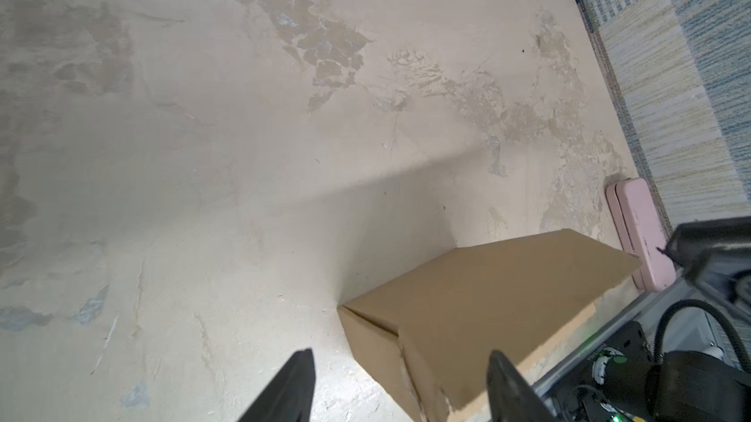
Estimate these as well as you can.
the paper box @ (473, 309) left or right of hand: right
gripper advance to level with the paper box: 7.8 centimetres
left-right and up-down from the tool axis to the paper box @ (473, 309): right: 4.6 centimetres / down: 5.7 centimetres
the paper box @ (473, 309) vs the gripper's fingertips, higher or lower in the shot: higher
